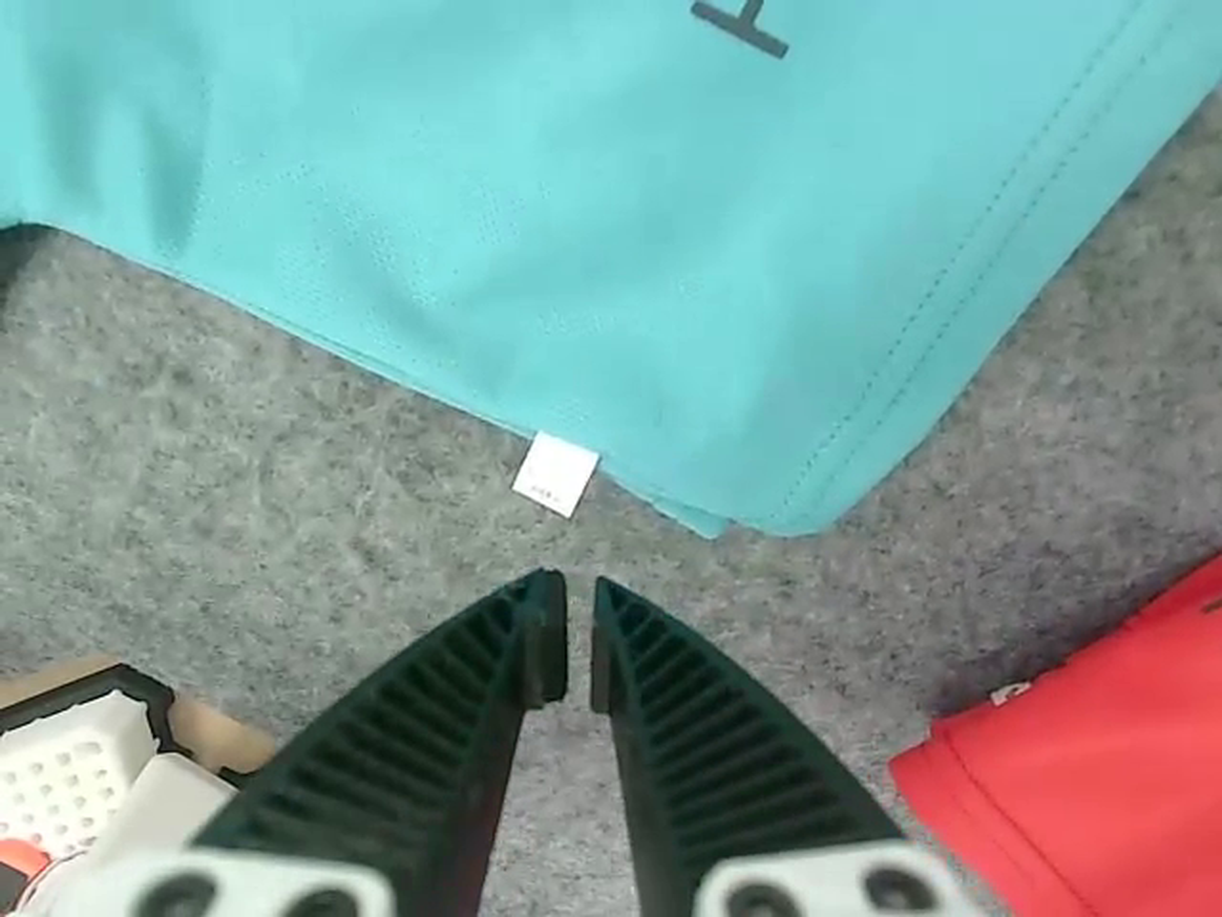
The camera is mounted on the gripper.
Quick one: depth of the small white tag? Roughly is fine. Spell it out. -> eight inches
